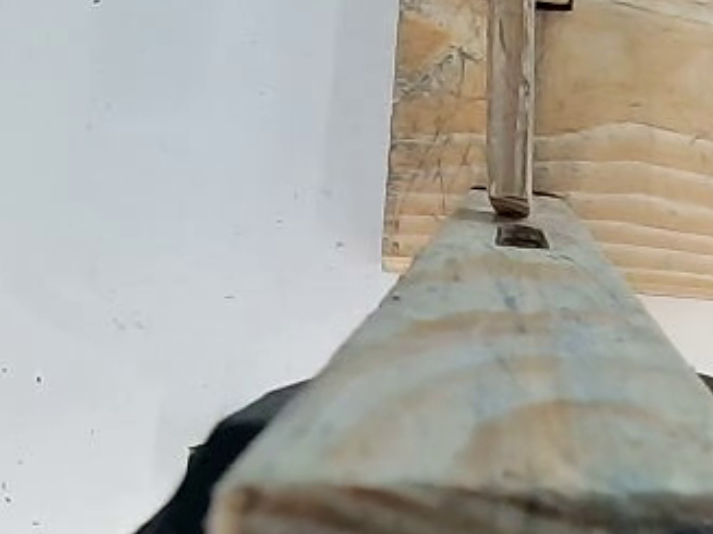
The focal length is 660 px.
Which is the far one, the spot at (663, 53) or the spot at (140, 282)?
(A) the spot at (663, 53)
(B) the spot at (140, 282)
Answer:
B
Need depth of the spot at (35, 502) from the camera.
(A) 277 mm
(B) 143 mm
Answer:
A
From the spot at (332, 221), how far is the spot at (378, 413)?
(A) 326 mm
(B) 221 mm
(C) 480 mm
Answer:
B
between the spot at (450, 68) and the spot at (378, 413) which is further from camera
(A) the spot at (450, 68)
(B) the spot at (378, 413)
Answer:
A
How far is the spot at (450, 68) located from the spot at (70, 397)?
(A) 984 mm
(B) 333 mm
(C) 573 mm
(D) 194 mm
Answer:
D
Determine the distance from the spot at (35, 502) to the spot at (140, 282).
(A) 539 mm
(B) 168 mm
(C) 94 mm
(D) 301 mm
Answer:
C
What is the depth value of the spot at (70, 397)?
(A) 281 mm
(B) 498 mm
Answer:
A
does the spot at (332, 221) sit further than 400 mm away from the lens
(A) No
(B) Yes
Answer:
A
